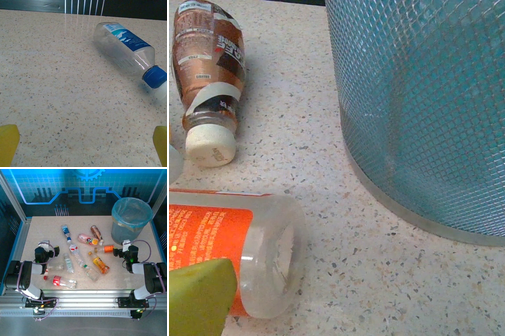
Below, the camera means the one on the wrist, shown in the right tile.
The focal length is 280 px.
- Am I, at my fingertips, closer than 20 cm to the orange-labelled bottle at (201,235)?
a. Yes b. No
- a. Yes
